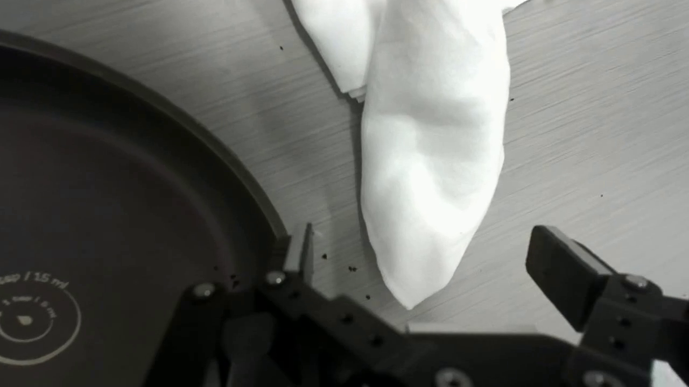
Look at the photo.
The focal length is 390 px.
Measured from the camera, the spot at pixel <299, 183> is 270 mm away.
The spot at pixel <607, 370> is at a depth of 75 mm.
The camera is separated from the spot at pixel <71, 138> by 216 mm.
The spot at pixel <330, 146> appears at a camera distance of 269 mm.
The spot at pixel <32, 241> sits 229 mm from the camera.
